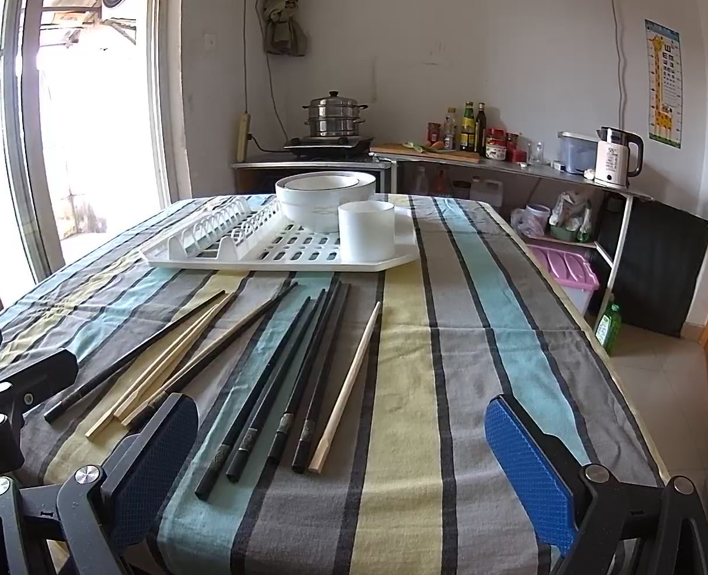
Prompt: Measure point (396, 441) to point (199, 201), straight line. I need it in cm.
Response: About 77.1 centimeters, straight-line.

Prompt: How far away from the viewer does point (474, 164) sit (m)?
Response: 1.240 meters.

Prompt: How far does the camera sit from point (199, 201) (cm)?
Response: Estimated at 79.4 centimeters.

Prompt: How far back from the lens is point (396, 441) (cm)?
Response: 20.7 centimeters from the camera.

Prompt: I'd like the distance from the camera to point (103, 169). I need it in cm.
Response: Estimated at 248.3 centimeters.

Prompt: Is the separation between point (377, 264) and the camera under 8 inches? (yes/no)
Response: No

